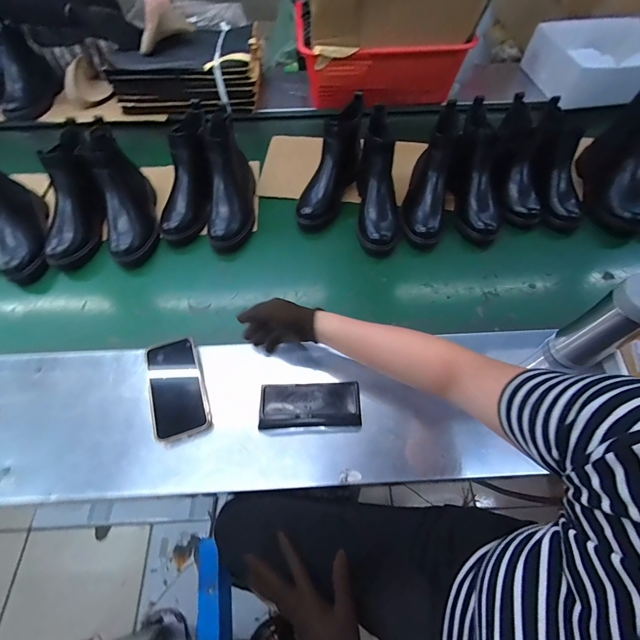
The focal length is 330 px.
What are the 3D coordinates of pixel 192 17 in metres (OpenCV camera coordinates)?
(-0.480, -1.133, 1.231)

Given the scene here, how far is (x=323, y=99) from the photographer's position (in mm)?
880

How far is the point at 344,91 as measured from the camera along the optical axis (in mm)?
861

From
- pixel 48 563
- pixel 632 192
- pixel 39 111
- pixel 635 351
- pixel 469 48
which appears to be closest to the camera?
pixel 635 351

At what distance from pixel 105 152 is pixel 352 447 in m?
0.719

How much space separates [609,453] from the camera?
0.201 meters

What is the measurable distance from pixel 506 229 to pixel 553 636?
68.4 cm

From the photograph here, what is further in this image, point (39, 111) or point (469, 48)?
point (39, 111)

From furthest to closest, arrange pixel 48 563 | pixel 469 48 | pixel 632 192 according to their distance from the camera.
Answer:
pixel 48 563 > pixel 469 48 > pixel 632 192

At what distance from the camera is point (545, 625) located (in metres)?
0.234

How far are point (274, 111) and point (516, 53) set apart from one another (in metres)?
0.902

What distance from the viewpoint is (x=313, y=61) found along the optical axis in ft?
2.603

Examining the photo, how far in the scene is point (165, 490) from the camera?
1.628ft

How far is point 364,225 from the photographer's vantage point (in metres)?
0.692

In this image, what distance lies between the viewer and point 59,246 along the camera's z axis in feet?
2.190

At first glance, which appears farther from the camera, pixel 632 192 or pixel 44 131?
pixel 44 131

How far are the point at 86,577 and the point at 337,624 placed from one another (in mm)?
1092

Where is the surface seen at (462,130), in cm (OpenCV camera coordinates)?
(29.4, -39.1, 67.6)

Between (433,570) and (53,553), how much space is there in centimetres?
123.1

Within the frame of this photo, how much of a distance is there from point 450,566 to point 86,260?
86.6 centimetres

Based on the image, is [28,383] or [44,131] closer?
[28,383]

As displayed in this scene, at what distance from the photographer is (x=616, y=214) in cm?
70.5

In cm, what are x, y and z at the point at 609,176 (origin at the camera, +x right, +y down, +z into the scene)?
(66.0, -32.8, 74.8)
